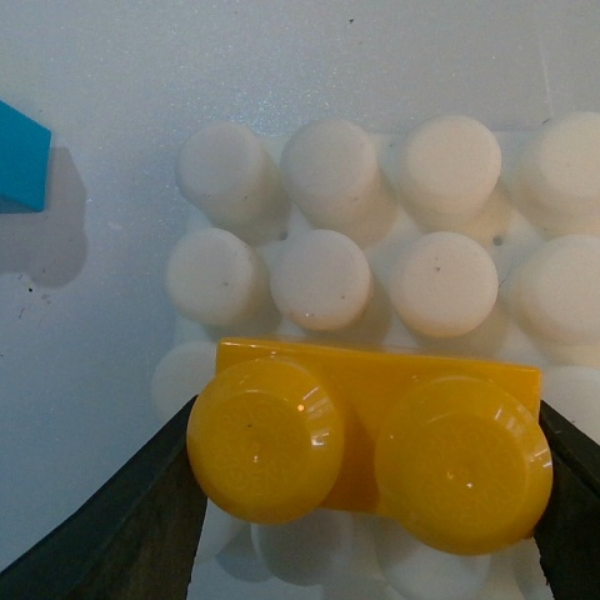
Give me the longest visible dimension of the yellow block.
0.055 metres.
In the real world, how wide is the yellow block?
0.028 metres.
